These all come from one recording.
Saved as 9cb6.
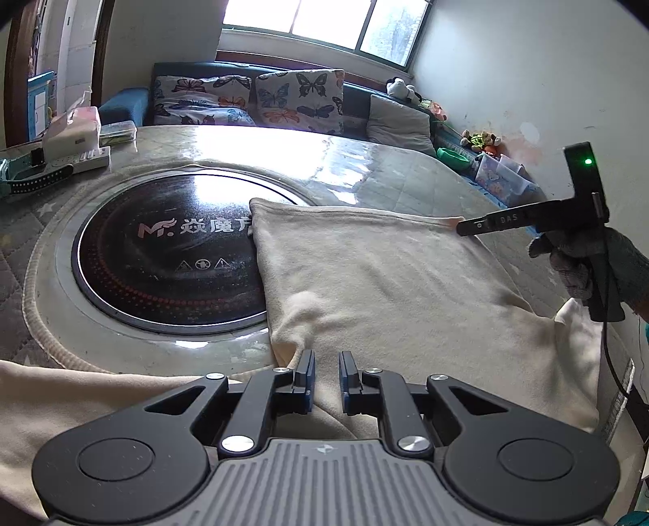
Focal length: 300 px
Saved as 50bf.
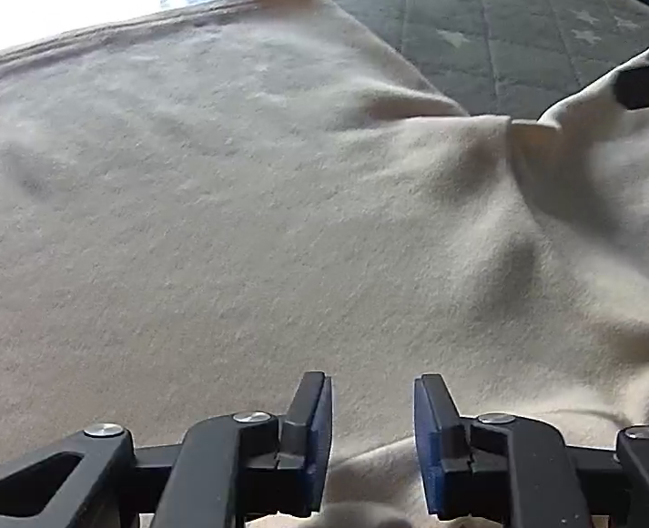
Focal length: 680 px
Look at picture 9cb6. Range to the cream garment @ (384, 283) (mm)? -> 252 millimeters
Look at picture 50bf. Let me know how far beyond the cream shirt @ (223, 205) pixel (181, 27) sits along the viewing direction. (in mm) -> 106 millimeters
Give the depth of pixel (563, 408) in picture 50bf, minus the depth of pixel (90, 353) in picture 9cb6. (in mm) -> 49 millimeters
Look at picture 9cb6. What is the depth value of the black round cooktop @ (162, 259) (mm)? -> 214 millimeters
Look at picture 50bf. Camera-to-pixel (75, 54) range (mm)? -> 326 millimeters
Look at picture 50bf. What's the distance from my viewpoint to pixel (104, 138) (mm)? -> 273 millimeters
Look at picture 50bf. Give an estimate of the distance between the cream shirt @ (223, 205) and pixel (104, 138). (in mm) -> 69 millimeters
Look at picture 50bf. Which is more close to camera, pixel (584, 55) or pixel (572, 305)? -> pixel (572, 305)
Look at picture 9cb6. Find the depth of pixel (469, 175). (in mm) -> 2057 millimeters
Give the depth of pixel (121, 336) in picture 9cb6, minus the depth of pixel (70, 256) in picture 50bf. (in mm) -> -67 millimeters
